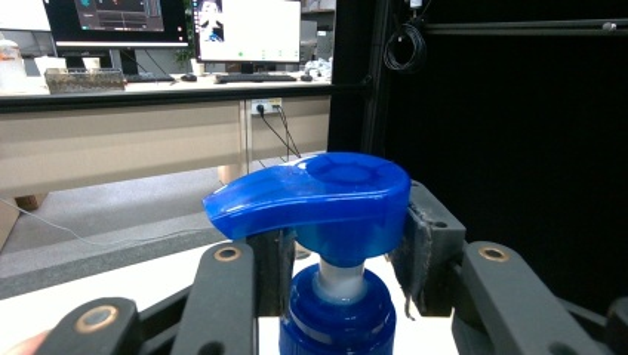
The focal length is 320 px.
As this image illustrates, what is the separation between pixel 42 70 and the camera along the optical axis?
1.379 m

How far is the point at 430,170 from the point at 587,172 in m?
0.535

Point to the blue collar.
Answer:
(336, 314)

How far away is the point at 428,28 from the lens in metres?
1.202

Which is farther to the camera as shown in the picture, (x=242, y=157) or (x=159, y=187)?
(x=159, y=187)

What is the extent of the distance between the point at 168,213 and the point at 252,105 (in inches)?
34.23

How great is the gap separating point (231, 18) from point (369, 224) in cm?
189.8

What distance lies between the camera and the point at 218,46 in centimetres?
175.7

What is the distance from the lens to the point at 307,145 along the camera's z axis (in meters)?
1.920

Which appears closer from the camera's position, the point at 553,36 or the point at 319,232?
the point at 319,232

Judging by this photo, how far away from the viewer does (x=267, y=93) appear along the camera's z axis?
1188 millimetres

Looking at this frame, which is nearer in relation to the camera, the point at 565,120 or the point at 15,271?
the point at 565,120

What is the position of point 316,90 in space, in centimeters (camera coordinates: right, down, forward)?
(1.5, -35.1, 130.4)

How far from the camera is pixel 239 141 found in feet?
5.660

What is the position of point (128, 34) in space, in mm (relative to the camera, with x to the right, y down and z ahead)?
(-938, -726, 1618)

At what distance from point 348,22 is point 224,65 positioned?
914mm

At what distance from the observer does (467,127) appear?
117.7 cm

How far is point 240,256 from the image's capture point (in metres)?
0.072
